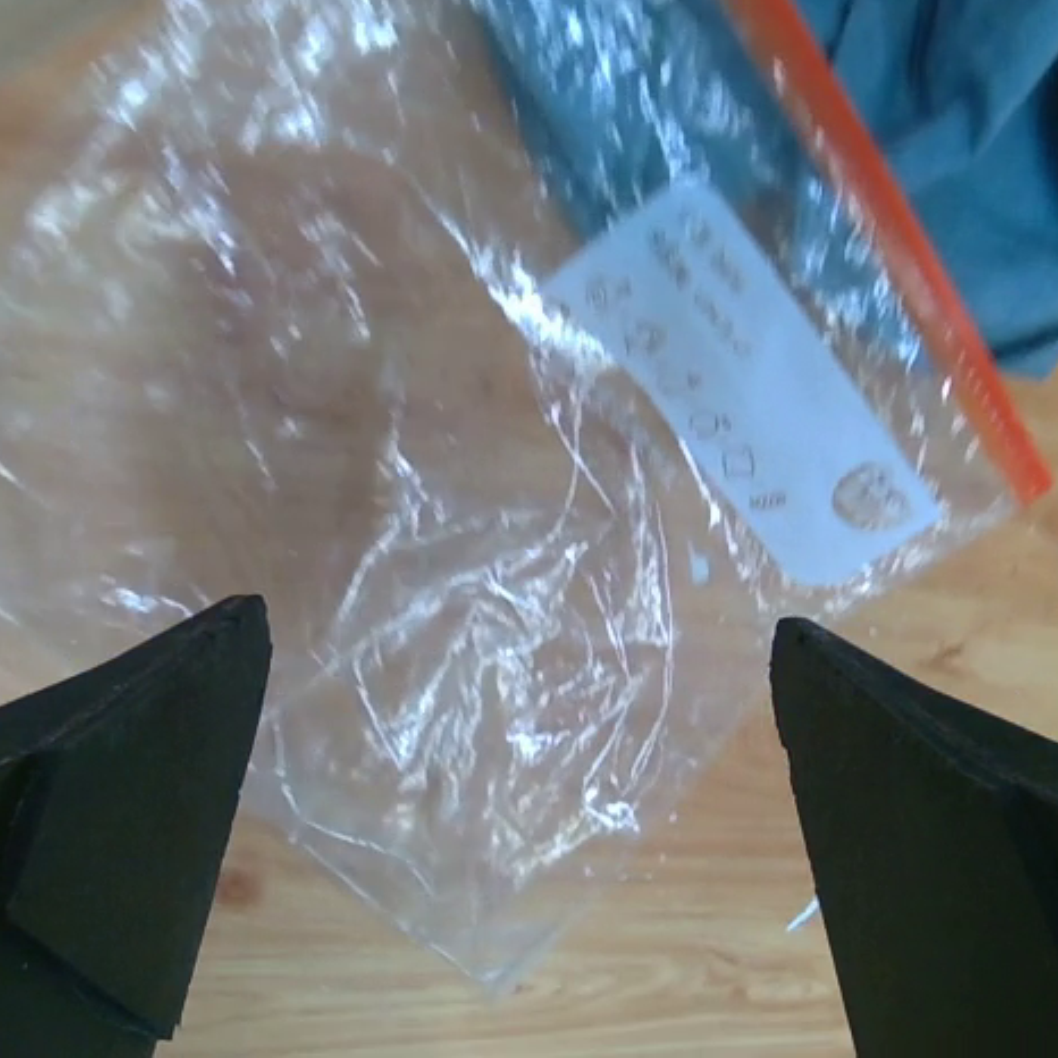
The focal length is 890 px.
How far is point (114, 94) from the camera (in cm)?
22.4
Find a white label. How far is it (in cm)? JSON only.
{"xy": [675, 287], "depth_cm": 26.3}
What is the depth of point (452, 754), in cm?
27.2
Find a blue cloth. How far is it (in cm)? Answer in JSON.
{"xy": [1047, 110], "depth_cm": 25.2}
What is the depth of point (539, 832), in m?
0.285
